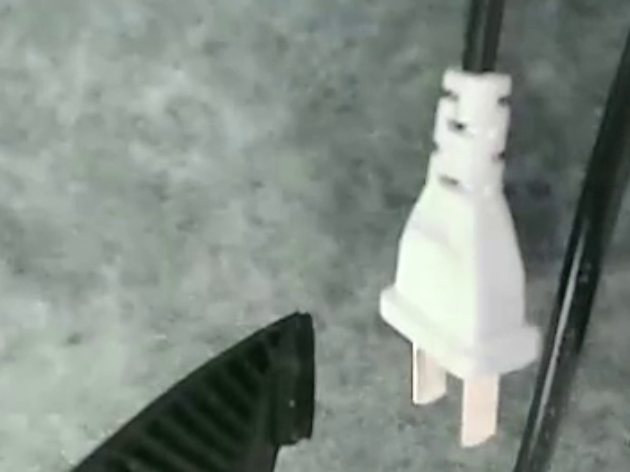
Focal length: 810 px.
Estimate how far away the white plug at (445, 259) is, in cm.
11.9
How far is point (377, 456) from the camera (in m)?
0.144
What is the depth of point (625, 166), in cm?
11.4
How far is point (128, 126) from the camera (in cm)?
11.6
